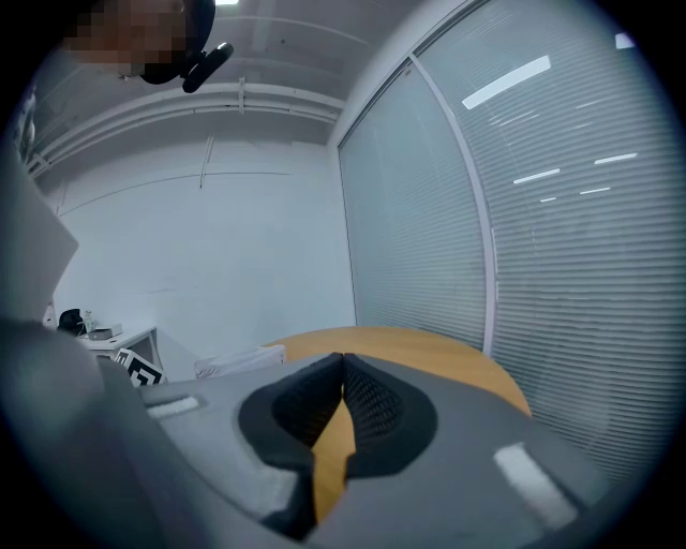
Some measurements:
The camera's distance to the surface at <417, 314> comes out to 855 mm.
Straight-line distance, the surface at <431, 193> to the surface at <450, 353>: 728 mm.
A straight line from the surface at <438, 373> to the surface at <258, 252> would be 1554 mm long.
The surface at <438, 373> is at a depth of 404 mm.
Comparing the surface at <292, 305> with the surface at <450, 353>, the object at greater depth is the surface at <292, 305>.
